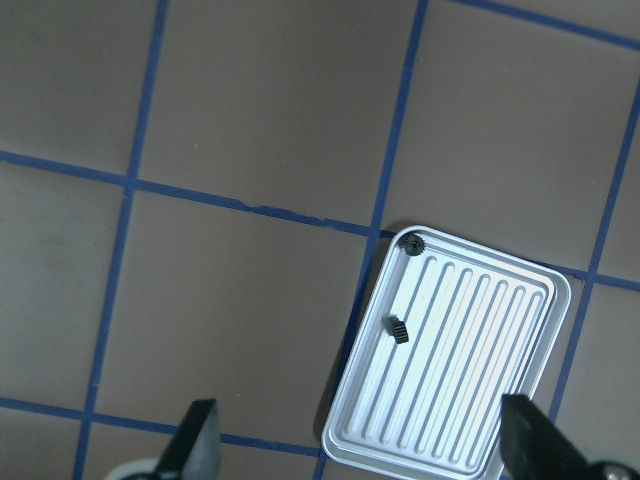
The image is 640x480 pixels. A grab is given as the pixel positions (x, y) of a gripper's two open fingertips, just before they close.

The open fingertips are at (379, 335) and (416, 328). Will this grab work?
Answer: Yes

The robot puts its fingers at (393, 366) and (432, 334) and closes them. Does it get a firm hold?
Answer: No

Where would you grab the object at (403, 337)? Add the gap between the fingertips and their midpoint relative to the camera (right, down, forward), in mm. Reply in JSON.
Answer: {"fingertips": [[381, 335], [414, 324]], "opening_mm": 36, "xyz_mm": [78, 92, 476]}

